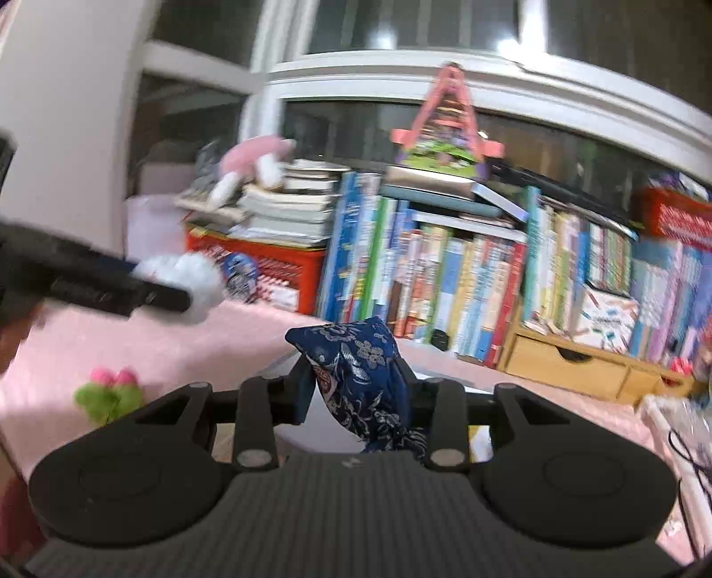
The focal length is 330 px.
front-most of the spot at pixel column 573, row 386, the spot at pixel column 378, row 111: spot at pixel column 573, row 386
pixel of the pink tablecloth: column 200, row 337
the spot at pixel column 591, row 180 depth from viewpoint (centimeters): 62.0
